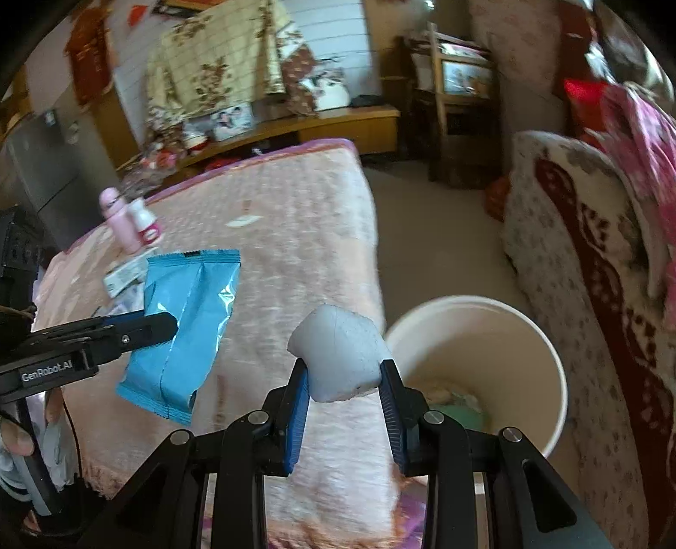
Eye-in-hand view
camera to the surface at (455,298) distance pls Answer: 34.9 cm
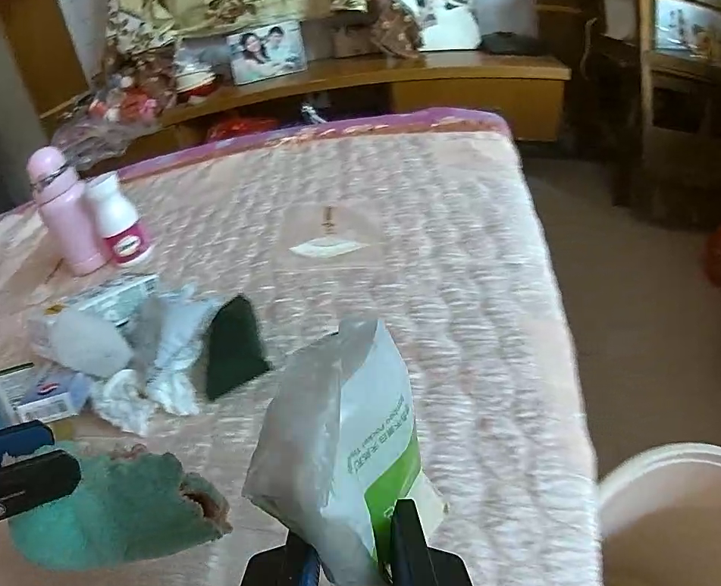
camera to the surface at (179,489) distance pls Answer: 13.8 cm
